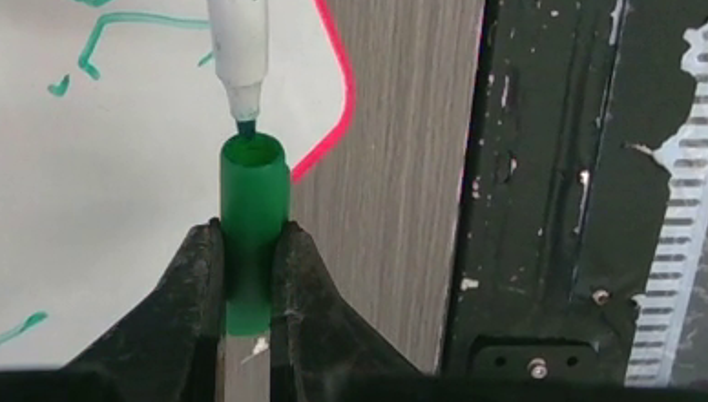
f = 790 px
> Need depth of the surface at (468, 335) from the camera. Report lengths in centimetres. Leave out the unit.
45.3
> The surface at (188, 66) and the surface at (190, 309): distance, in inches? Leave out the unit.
7.8
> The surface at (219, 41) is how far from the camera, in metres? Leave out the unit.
0.109
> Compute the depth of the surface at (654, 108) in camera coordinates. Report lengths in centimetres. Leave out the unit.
40.6
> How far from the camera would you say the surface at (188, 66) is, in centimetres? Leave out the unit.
28.1
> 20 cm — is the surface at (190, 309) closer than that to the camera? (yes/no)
yes
